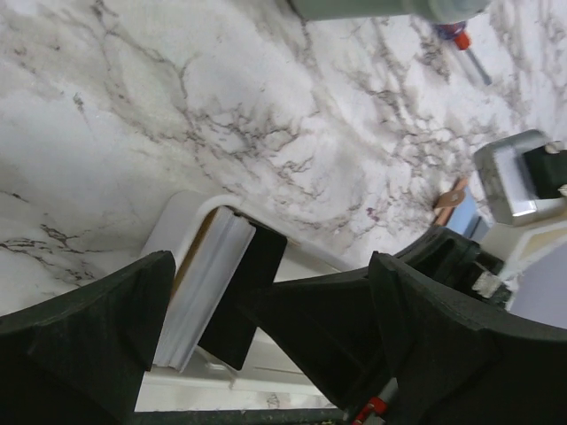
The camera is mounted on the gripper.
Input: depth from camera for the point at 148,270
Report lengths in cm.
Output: 12.3 centimeters
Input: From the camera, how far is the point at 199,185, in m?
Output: 0.222 meters
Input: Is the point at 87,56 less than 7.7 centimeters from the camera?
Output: no
